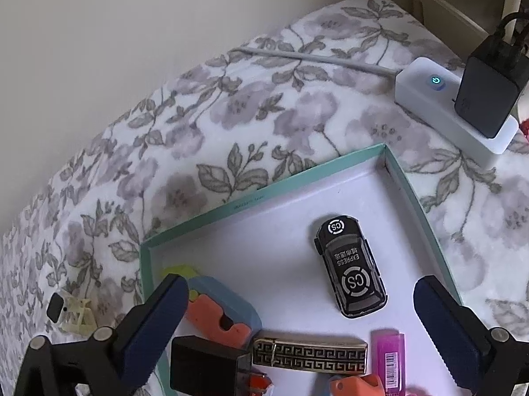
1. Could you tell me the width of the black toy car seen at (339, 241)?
~0.031 meters.
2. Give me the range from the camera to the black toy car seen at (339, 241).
~0.184 meters.
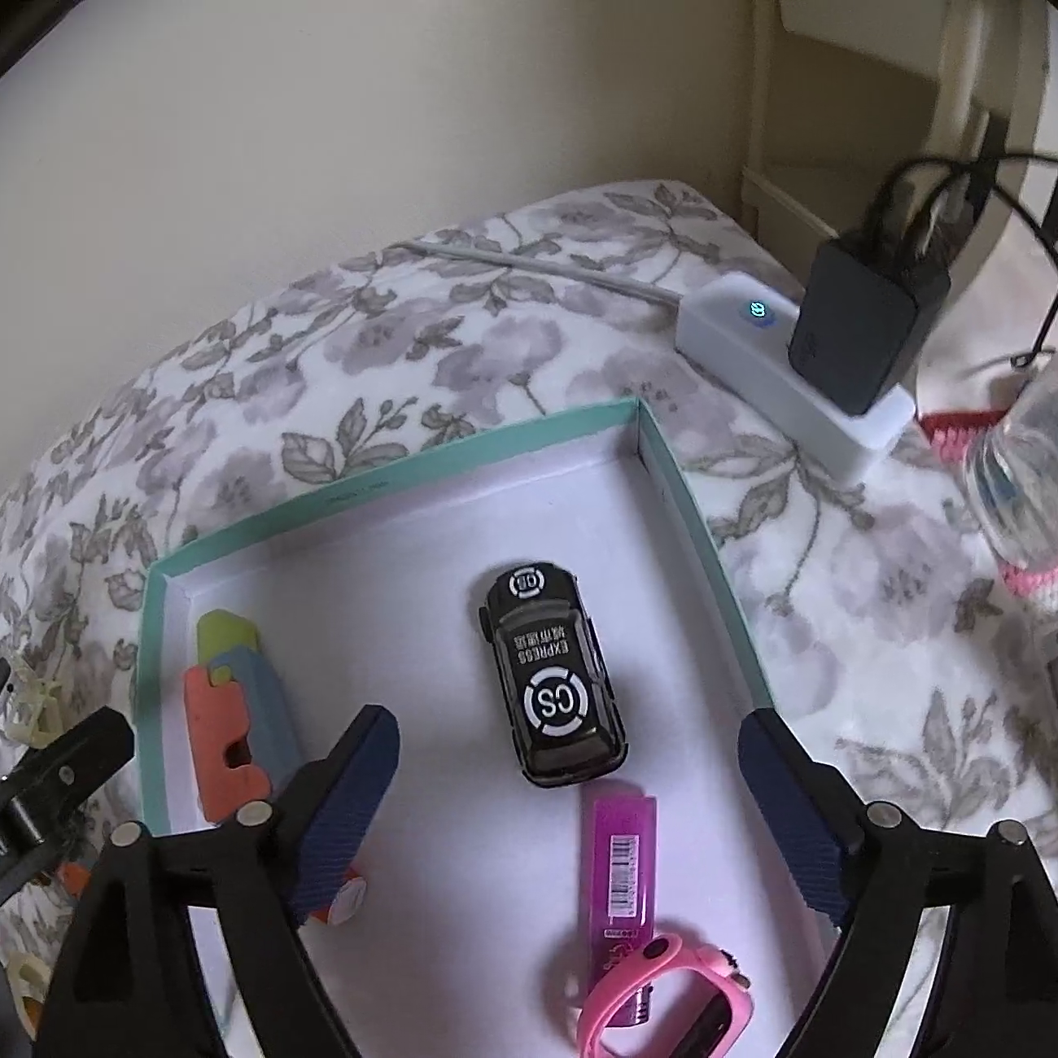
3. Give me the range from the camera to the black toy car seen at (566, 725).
~0.132 meters.
